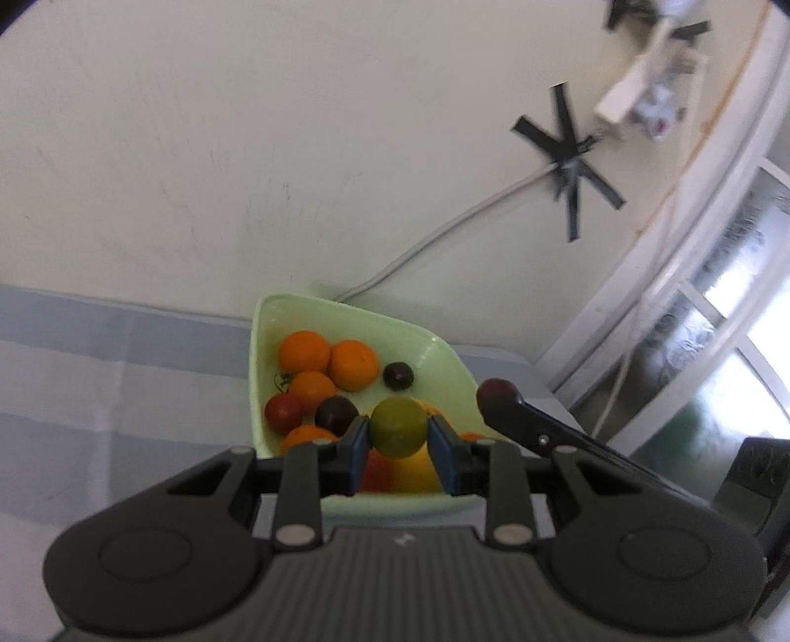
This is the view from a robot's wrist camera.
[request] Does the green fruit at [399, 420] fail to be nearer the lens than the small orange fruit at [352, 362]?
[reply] no
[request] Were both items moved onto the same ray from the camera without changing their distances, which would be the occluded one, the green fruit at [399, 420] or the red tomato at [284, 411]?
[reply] the red tomato
